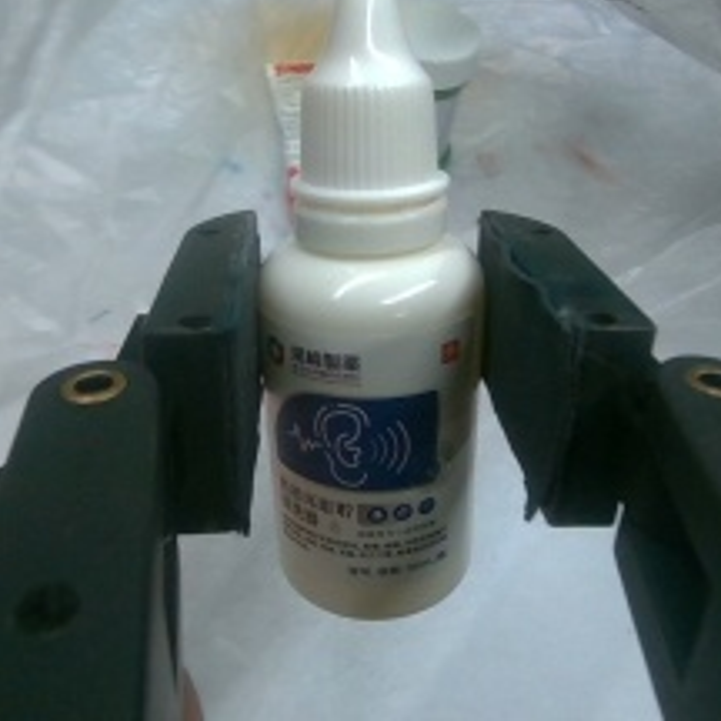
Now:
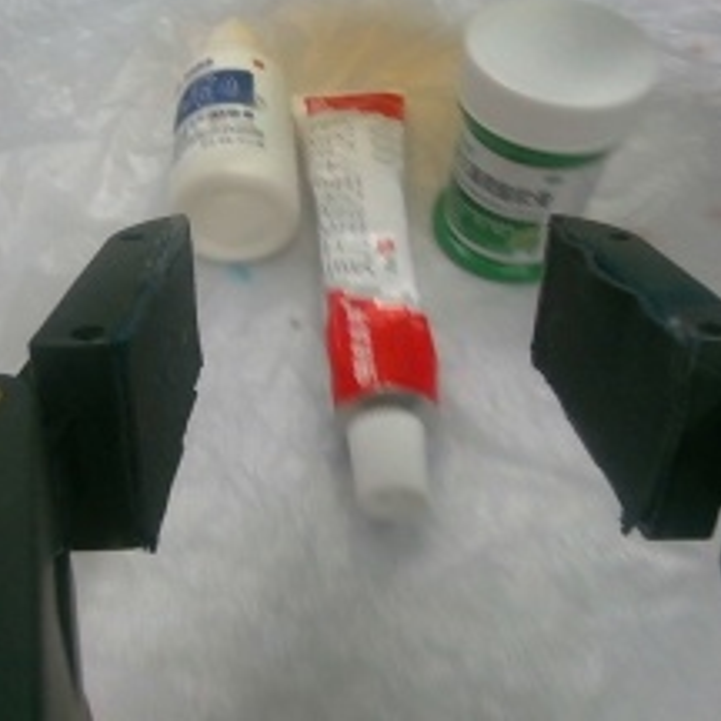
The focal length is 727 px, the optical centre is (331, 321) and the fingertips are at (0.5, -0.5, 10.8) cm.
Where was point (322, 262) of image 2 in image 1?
[283, 164]
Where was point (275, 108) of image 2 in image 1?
[258, 72]
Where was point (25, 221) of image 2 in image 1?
[111, 138]
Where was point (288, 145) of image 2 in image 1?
[263, 93]
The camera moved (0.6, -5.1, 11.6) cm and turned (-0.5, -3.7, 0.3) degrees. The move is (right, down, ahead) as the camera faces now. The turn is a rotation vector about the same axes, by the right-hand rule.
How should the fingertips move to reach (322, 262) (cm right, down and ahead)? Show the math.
Match in image 1: (283, 164)
Lens distortion: small
Corrected for the turn = (283, 164) rotated by (0.5, 3.7, -0.3) degrees = (329, 158)
Disparity in y = 158 - 262 = -104 px
Pixels from centre = 158 - 321 = -163 px
Depth = (focal length · move down - pixels from centre · move ahead) / disparity = (727 · (-5.1) - (-163) · 11.6) / (-104) = (-3707.7 - (-1890.8)) / (-104) = -1816.9 / (-104) = 17.5 cm
Right of the camera = (x - centre x) · depth / focal length = (322 - 331) · 17.5 / 727 = -0.2 cm
Down from the camera = (y - centre y) · depth / focal length = (262 - 321) · 17.5 / 727 = -1.4 cm
Offset = (right, down, depth) - fingertips = (-0.2, -1.4, 17.5) - (0.5, -0.5, 10.8) = (-0.7, -0.9, 6.7) cm
Between the fingers? no
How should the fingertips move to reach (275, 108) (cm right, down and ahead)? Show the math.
Match in image 1: (258, 72)
Lens distortion: small
Corrected for the turn = (258, 72) rotated by (0.5, 3.7, -0.3) degrees = (304, 66)
Disparity in y = 66 - 108 = -42 px
Pixels from centre = 66 - 321 = -255 px
Depth = (focal length · move down - pixels from centre · move ahead) / disparity = (727 · (-5.1) - (-255) · 11.6) / (-42) = (-3707.7 - (-2958)) / (-42) = -749.7 / (-42) = 17.9 cm
Right of the camera = (x - centre x) · depth / focal length = (275 - 331) · 17.9 / 727 = -1.4 cm
Down from the camera = (y - centre y) · depth / focal length = (108 - 321) · 17.9 / 727 = -5.2 cm
Offset = (right, down, depth) - fingertips = (-1.4, -5.2, 17.9) - (0.5, -0.5, 10.8) = (-1.9, -4.7, 7.1) cm
Between the fingers? no
